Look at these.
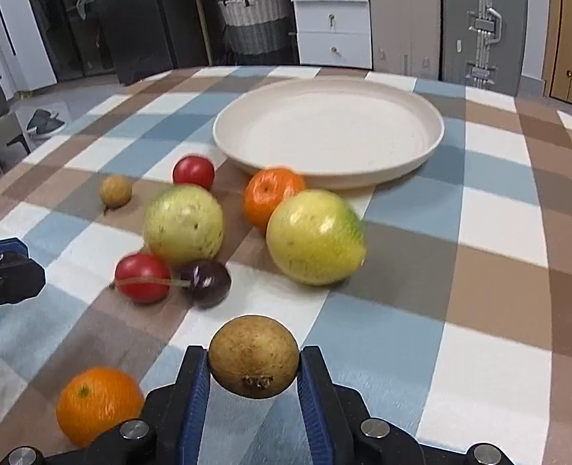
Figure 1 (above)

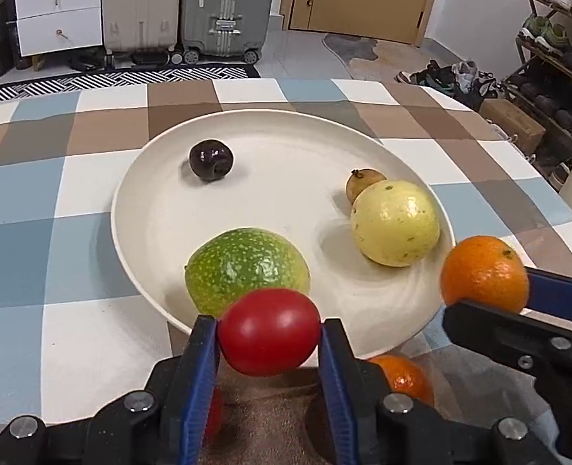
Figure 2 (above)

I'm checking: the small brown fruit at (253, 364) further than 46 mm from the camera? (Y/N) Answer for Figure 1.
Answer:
Y
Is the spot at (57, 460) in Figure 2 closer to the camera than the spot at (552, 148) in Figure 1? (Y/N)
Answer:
Y
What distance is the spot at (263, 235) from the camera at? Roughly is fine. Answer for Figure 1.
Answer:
Approx. 242 mm
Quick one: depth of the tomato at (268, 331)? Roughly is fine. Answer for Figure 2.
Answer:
Approx. 107 mm
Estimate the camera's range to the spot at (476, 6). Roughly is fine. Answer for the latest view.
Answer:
Approx. 1699 mm
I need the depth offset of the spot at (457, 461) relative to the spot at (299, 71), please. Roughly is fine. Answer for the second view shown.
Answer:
Approx. -1451 mm
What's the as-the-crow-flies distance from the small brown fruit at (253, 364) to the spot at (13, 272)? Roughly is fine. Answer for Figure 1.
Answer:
Approx. 125 mm
